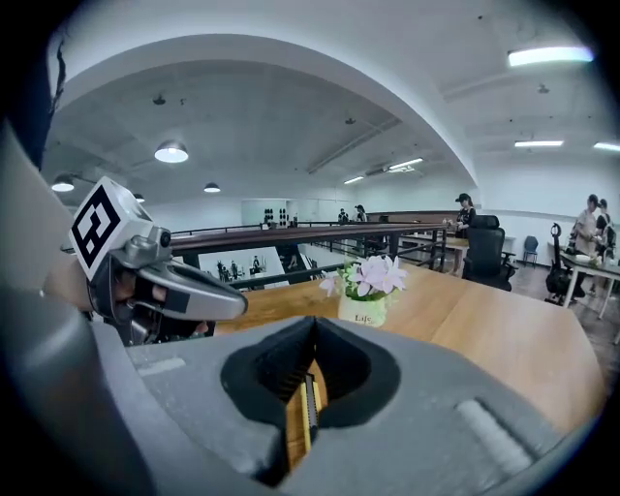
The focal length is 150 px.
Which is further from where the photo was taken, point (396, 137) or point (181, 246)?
point (396, 137)

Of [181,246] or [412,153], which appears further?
[412,153]

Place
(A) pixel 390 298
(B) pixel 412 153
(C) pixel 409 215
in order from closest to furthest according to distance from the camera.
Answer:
1. (A) pixel 390 298
2. (B) pixel 412 153
3. (C) pixel 409 215

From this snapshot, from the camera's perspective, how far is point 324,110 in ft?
7.81

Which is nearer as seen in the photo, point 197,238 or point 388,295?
point 388,295

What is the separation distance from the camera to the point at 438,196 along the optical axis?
3.92 meters

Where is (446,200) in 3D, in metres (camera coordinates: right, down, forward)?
(4.267, -1.442, 3.701)

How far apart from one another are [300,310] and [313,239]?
38.9cm

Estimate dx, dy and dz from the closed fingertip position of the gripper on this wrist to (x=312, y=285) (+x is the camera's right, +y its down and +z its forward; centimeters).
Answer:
(-0.3, 11.8, 48.8)

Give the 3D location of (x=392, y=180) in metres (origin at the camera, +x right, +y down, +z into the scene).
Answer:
(3.143, -2.571, 5.224)

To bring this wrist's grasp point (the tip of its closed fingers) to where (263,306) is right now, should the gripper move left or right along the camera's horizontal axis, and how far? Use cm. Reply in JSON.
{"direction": "left", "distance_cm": 15.5}

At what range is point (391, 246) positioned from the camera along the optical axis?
107.8 cm

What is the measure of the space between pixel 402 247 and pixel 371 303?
8.893 ft

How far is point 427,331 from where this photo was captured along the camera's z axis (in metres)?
0.28

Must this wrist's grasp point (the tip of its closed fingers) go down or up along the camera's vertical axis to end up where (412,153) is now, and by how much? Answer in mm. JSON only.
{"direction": "up", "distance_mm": 3025}

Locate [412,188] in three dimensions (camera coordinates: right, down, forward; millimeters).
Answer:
(3643, -2096, 4694)

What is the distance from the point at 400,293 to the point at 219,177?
5739mm

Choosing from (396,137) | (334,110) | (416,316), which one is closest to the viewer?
(416,316)

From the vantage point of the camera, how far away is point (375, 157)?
4479 mm

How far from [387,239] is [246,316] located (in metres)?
3.80

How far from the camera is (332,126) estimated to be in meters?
2.92

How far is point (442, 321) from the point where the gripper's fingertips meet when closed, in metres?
0.45

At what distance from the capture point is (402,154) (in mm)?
3979

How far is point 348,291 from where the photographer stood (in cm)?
30.3

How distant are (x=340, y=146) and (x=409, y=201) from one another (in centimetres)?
322.6

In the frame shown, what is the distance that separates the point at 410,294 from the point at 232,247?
73.1 cm

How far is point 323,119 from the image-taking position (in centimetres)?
267.2
